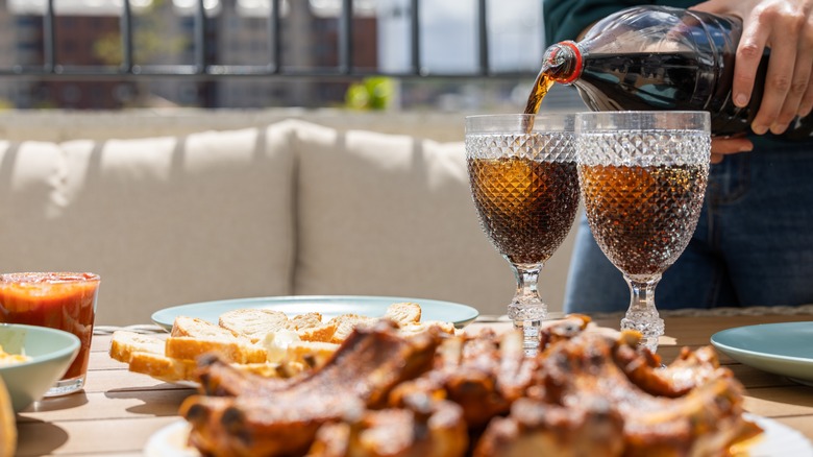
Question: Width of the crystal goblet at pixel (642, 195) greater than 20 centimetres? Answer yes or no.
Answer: No.

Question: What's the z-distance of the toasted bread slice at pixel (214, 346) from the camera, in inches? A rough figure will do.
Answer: I'd say 38 inches.

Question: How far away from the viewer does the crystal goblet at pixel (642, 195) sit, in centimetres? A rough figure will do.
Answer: The camera is 101 centimetres from the crystal goblet at pixel (642, 195).

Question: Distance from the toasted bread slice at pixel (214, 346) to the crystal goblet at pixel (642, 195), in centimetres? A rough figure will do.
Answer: roughly 32 centimetres

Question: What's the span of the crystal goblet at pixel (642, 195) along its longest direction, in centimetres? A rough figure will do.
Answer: It's 17 centimetres long.

